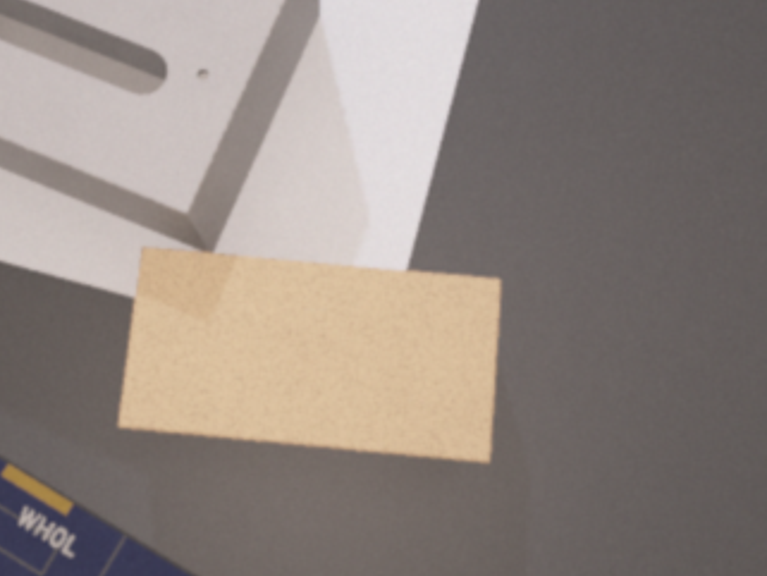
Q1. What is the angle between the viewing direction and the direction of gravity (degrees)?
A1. Roughly 12 deg

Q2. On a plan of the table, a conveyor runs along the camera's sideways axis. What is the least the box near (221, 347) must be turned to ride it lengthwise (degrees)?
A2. Roughly 5 deg

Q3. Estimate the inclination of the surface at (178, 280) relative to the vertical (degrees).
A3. Roughly 90 deg

